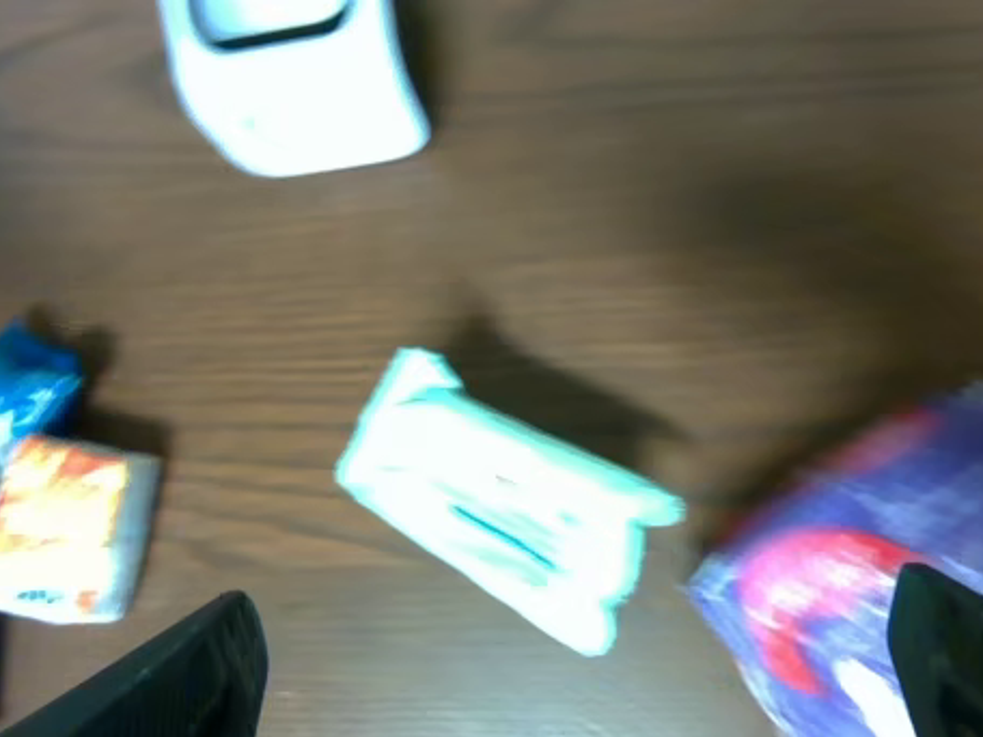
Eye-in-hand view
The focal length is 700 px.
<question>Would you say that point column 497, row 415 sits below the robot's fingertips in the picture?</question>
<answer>No</answer>
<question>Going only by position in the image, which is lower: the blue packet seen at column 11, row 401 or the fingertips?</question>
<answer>The fingertips</answer>
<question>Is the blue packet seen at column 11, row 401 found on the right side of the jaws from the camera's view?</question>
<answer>No</answer>
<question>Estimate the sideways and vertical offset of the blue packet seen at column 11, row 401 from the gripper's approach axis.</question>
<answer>Left by 24.1 cm; down by 6.2 cm</answer>
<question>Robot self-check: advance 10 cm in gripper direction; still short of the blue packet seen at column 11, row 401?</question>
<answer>Yes</answer>
